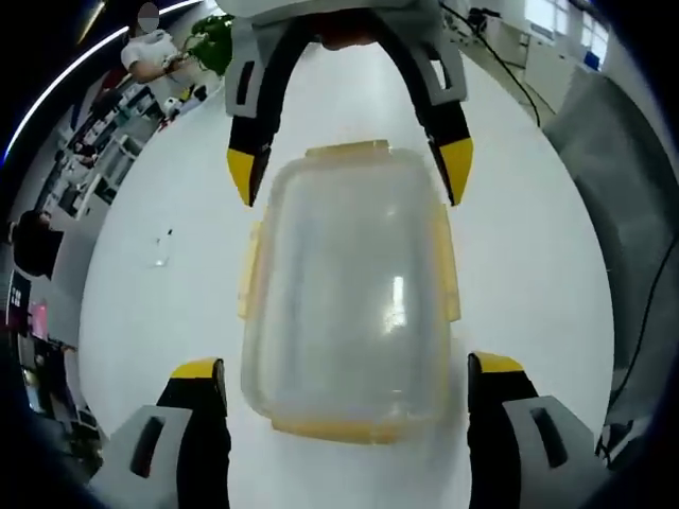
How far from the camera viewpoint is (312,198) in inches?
8.50

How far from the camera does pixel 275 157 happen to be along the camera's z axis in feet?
0.89

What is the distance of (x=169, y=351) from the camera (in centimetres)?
19.2

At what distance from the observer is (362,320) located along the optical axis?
164 millimetres

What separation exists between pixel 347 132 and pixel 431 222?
0.17 meters

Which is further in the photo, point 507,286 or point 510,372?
point 507,286

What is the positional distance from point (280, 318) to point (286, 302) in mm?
15

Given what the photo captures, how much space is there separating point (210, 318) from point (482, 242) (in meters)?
0.27

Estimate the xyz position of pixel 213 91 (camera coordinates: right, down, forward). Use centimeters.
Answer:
(-48.0, -59.8, 55.0)

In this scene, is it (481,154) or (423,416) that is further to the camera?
(481,154)

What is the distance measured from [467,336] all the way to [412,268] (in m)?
0.07

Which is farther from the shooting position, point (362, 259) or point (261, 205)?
point (261, 205)

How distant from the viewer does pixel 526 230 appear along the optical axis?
167 millimetres

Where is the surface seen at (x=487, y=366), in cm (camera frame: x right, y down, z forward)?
(6.5, 5.1, 7.9)

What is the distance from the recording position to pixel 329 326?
6.56 inches

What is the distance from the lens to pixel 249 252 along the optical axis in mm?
215

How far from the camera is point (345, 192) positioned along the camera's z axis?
211 millimetres

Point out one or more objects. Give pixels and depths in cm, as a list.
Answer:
- container [350, 286]: 17.6 cm
- white table [159, 318]: 21.2 cm
